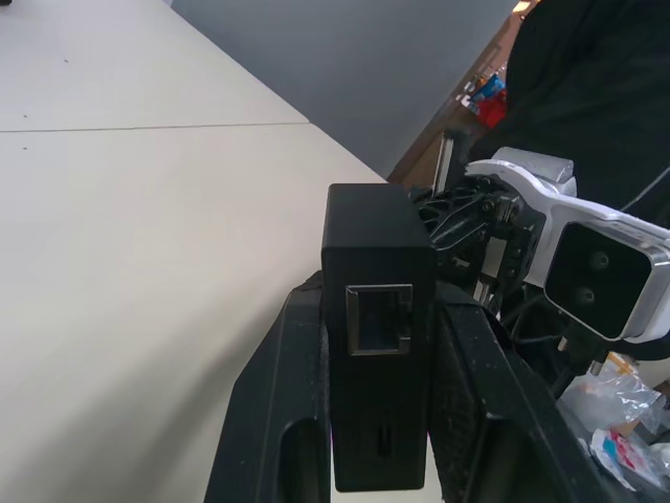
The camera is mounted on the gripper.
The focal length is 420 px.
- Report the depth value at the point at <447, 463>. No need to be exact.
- Around 0.07m.
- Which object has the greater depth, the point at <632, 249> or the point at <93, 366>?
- The point at <93, 366>.
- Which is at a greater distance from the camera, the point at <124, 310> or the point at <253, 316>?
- The point at <253, 316>.
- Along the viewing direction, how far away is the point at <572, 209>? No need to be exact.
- Around 0.17m.
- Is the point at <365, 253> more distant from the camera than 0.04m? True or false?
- True.
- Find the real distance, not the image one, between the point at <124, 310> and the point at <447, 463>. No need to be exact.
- Around 0.17m.
